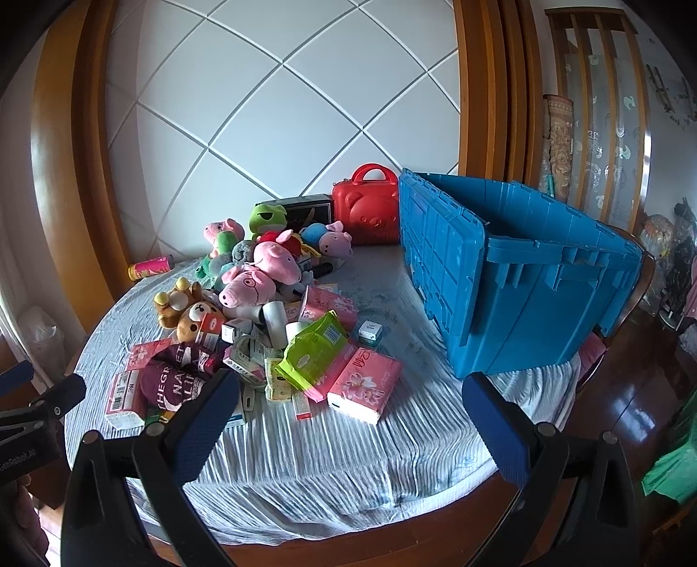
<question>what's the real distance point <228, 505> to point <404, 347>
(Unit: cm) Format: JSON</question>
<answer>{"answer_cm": 46.3}</answer>
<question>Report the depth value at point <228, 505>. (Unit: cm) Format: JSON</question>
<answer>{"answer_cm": 32.0}</answer>
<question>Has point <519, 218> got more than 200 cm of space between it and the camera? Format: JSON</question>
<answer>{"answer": false}</answer>
